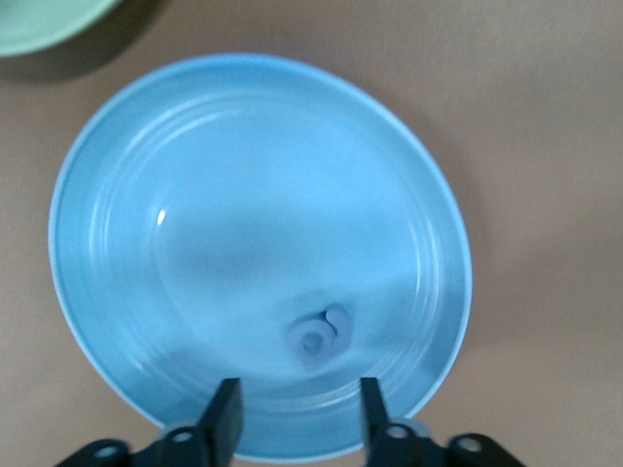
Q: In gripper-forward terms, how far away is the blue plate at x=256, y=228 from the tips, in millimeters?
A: about 40 millimeters
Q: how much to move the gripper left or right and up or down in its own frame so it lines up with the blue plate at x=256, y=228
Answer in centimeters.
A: 2 centimeters left, 7 centimeters up
